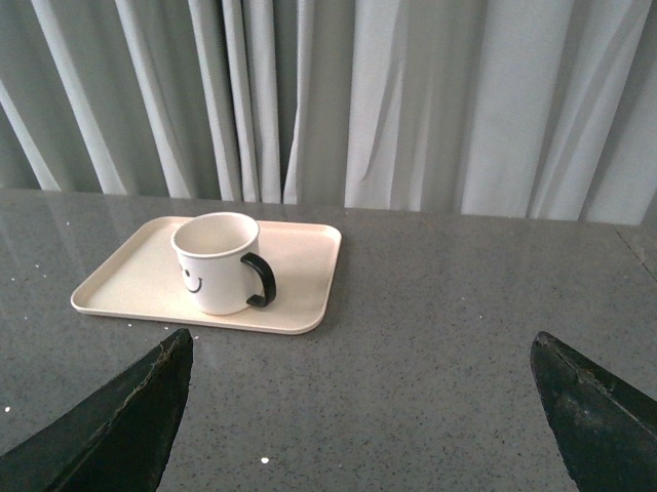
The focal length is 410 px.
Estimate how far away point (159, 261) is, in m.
0.555
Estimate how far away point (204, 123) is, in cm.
67.0
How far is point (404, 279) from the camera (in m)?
0.517
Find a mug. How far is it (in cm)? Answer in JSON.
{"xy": [227, 277], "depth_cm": 42.0}
